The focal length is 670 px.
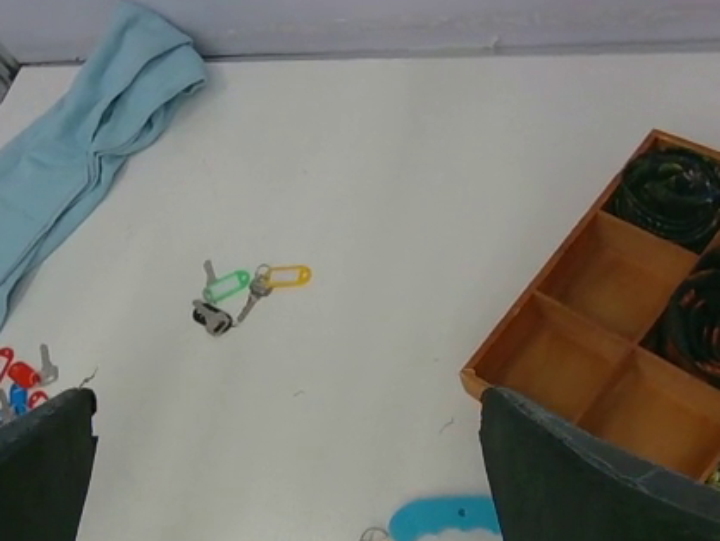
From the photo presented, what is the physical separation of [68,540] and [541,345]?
0.48 m

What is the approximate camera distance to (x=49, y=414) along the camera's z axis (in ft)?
0.38

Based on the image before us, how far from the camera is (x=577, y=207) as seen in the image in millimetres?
617

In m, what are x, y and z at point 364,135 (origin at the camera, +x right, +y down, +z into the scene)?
(0.003, -0.141, 0.725)

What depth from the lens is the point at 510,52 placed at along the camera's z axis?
0.73 metres

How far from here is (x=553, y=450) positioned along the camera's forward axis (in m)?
0.11

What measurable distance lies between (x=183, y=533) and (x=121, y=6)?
2.056 ft

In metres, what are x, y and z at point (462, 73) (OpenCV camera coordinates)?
(0.104, -0.203, 0.727)

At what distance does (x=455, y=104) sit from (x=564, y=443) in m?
0.64

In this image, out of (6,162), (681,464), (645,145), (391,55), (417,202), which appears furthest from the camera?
(6,162)

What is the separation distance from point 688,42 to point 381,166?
303 millimetres

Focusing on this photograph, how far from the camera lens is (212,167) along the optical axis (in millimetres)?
764

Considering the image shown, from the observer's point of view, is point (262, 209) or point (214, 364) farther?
point (262, 209)

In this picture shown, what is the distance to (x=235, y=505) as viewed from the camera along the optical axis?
0.56m

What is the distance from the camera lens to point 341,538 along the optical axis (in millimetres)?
529

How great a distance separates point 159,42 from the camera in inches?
31.82

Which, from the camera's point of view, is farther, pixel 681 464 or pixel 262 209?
pixel 262 209

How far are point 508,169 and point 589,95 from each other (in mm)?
105

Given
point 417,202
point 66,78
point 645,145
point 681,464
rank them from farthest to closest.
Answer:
point 66,78 > point 417,202 > point 645,145 > point 681,464

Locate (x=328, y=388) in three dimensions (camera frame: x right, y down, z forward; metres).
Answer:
(-0.029, 0.106, 0.595)

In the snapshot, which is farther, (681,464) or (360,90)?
(360,90)

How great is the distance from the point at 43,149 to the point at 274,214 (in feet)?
1.08

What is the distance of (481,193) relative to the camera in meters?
0.65
